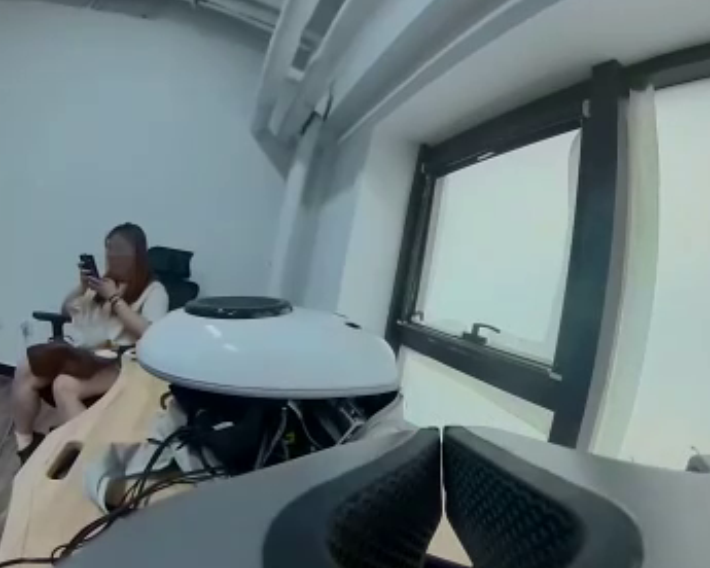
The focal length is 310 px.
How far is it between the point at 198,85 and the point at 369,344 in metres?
2.342

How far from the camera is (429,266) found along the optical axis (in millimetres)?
1375

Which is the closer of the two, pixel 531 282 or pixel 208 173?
pixel 531 282

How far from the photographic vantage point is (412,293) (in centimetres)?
138.5

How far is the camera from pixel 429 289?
1.361 m

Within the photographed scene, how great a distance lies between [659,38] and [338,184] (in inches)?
60.33

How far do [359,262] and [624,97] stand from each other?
1.122 meters

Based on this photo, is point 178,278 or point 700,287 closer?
point 700,287

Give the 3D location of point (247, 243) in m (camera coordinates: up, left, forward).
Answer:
(0.280, 0.760, 2.215)

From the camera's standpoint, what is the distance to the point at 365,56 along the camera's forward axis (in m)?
1.345

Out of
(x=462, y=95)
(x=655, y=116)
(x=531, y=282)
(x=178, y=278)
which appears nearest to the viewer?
(x=655, y=116)

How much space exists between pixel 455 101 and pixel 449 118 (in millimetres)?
126

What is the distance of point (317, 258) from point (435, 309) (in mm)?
798

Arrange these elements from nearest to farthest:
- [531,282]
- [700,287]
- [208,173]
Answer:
1. [700,287]
2. [531,282]
3. [208,173]

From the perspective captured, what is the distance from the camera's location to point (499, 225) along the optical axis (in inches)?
39.43

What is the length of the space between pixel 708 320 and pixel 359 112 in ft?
5.866

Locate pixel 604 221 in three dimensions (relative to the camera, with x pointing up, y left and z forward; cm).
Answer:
(15.0, -56.7, 56.1)

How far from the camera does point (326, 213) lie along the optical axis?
5.989 ft

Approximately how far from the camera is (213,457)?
412 millimetres

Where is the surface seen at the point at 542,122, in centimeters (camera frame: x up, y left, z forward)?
(51.7, -56.2, 78.4)

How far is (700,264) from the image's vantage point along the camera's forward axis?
413 millimetres

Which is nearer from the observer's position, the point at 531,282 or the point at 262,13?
the point at 531,282

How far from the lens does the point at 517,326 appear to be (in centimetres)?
87.5
